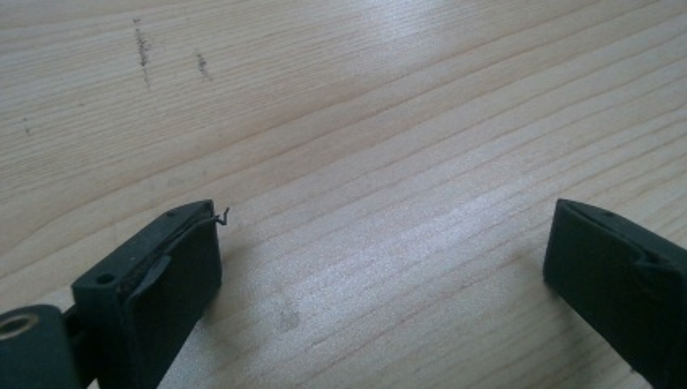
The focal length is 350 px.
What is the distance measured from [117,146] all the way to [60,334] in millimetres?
87

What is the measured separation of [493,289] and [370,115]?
7.0cm

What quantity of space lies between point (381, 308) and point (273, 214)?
0.141 ft

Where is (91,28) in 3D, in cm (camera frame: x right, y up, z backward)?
(-10.6, 7.0, -14.7)

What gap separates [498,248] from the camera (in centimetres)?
10.6

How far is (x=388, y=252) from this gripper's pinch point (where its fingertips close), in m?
0.013

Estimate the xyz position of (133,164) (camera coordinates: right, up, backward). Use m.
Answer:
(-0.071, 0.010, -0.118)

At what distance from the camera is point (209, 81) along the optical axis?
13.4 centimetres

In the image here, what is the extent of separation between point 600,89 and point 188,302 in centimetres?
15.6

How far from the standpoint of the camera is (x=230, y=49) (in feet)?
0.462

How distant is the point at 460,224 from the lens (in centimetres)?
10.9

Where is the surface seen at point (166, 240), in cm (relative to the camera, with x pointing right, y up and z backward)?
(-3.5, -0.9, -6.9)

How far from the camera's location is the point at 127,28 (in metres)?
0.147

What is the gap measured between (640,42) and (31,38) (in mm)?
250

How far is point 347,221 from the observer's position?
10.9 centimetres

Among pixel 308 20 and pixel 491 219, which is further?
pixel 308 20

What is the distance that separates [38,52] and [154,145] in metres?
0.073

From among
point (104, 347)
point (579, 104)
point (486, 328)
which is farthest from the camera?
point (579, 104)

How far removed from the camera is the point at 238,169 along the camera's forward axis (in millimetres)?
117

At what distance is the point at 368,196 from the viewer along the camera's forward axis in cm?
11.3

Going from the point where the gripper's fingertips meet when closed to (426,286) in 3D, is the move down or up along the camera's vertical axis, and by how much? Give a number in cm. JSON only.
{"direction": "down", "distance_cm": 1.9}

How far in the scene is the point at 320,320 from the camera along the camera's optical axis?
0.096 meters

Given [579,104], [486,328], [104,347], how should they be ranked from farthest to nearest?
[579,104] > [486,328] > [104,347]

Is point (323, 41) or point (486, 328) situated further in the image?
point (323, 41)

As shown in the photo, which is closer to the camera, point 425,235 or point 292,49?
point 425,235

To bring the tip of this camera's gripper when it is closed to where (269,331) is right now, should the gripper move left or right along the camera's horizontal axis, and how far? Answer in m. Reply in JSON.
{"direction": "left", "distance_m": 0.030}

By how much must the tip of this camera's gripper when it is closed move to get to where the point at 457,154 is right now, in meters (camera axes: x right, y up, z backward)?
(0.029, 0.021, -0.006)
